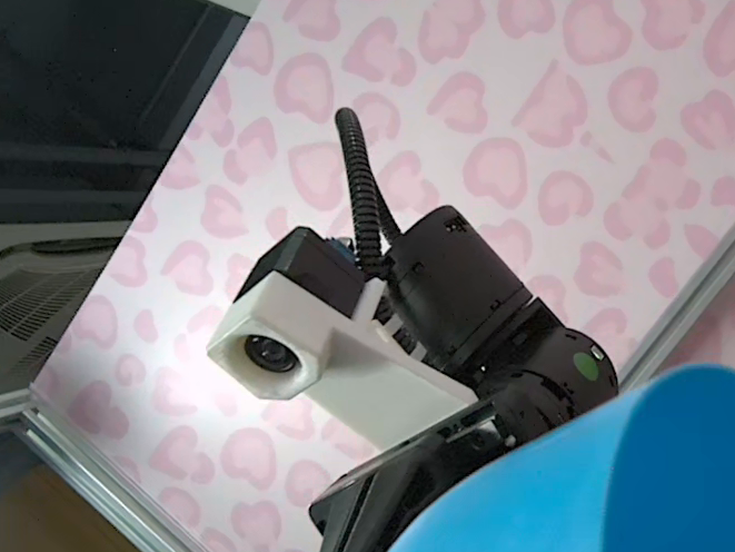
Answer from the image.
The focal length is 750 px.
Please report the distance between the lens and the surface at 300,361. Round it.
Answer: 0.27 m
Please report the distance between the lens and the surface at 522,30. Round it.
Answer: 0.76 m
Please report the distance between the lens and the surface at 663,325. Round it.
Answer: 0.70 m
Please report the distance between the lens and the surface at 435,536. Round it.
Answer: 0.12 m
